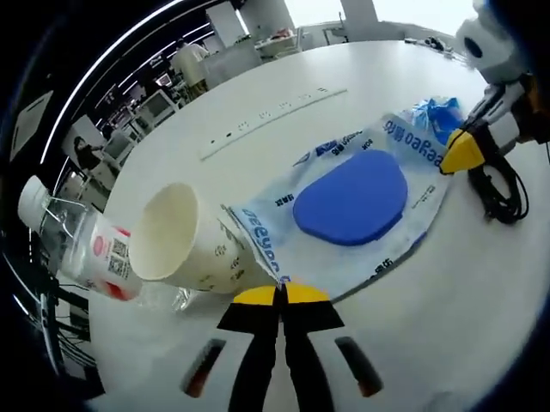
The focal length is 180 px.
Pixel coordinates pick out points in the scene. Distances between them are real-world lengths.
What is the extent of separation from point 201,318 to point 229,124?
324 millimetres

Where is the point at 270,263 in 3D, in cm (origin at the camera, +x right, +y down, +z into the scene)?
(-0.8, 4.5, 13.3)

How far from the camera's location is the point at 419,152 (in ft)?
0.437

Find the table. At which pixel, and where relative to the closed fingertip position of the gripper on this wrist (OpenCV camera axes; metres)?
(387,326), offset (0.076, 0.034, -0.037)

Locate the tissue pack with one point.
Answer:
(438, 116)

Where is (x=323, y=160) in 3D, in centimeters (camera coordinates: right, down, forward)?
(4.3, -4.4, 17.6)

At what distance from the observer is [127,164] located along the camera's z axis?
540 millimetres

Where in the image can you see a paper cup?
(185, 245)

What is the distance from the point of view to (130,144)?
1.772 meters

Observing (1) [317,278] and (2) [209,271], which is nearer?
(2) [209,271]

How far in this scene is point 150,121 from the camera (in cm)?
180.2

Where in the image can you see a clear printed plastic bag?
(404,150)

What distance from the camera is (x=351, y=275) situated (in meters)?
0.113

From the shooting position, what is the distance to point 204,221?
3.49 inches

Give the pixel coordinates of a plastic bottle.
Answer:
[77, 249]

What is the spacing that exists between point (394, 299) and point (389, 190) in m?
0.087

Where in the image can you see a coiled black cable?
(503,184)

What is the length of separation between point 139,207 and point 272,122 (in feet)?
0.983

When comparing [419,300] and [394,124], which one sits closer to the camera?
[419,300]

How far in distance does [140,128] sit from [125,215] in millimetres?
3051

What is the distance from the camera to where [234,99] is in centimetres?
41.8

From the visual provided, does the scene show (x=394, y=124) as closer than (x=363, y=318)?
No

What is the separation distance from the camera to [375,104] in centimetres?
22.6
